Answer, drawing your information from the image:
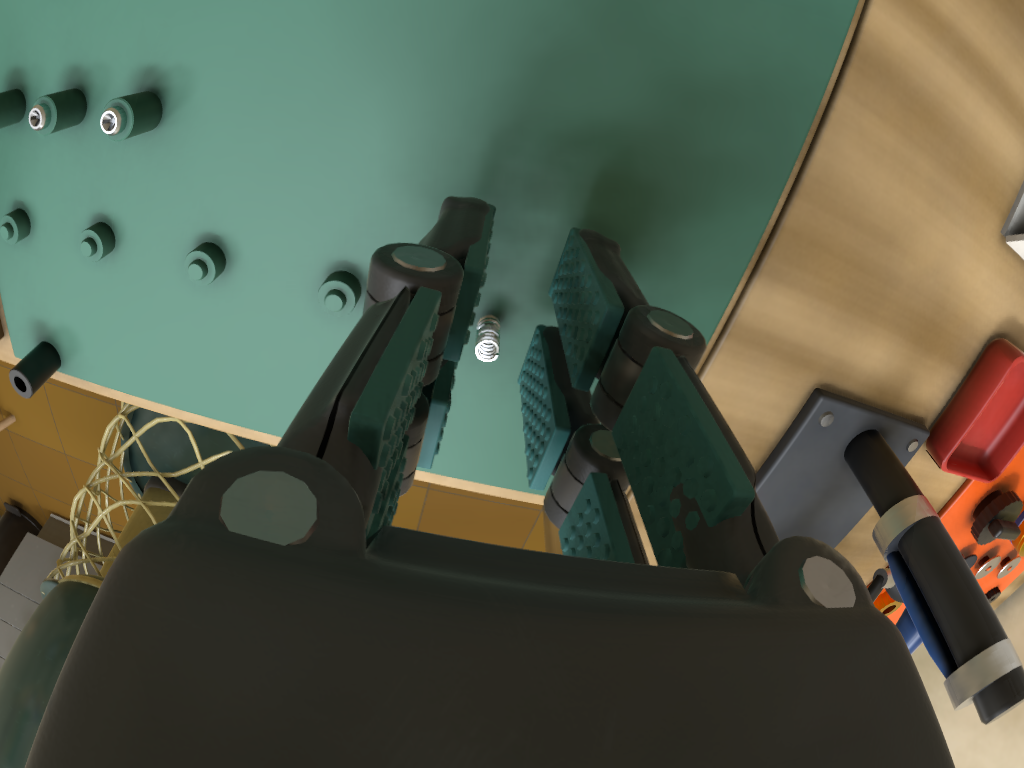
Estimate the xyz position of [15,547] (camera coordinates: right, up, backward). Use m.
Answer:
(-1.967, -0.648, -1.335)

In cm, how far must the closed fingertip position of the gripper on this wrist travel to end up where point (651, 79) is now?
8.5

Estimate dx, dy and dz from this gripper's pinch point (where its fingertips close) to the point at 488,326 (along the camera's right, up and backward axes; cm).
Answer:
(-0.7, 0.5, -3.9)

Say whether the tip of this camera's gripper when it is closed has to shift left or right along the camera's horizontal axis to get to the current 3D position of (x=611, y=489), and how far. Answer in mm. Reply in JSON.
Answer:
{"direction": "right", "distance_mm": 20}

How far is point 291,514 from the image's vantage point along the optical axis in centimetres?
3.8

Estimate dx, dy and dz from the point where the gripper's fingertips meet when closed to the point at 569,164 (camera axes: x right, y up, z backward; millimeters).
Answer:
(18, 52, -17)

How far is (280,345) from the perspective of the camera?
180mm

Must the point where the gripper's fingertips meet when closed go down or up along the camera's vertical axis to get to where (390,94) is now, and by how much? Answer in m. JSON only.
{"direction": "up", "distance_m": 0.070}

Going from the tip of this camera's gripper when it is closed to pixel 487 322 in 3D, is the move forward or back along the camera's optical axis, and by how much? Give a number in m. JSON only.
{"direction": "forward", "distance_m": 0.041}

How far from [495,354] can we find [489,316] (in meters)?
0.018

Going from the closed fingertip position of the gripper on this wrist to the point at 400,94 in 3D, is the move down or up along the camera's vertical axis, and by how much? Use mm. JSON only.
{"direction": "up", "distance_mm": 70}

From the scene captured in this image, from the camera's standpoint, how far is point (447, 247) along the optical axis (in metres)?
0.094

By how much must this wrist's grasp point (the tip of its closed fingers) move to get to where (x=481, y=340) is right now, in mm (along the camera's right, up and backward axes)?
(-8, 0, -32)

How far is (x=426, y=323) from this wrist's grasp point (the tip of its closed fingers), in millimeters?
59

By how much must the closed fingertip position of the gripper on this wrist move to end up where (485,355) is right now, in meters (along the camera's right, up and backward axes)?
(-0.007, -0.004, -0.036)

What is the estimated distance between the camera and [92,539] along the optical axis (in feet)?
4.773

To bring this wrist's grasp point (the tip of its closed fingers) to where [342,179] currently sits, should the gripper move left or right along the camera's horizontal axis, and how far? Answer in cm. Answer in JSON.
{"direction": "left", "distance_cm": 5.1}

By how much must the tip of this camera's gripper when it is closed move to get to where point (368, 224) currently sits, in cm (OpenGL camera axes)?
(-4.4, 3.7, -2.7)
